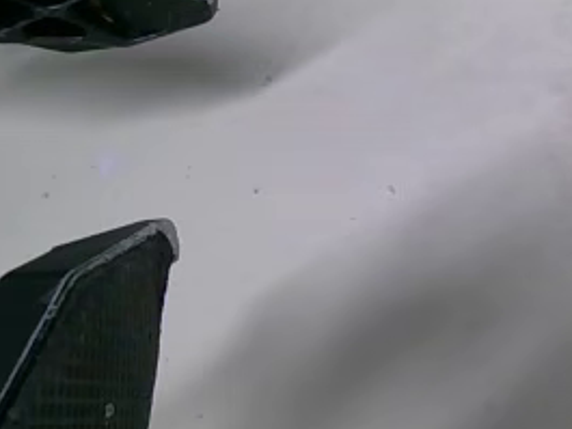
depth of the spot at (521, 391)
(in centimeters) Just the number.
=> 14.4
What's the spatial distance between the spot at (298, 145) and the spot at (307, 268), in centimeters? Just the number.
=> 3.4
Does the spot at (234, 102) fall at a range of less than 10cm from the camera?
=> No
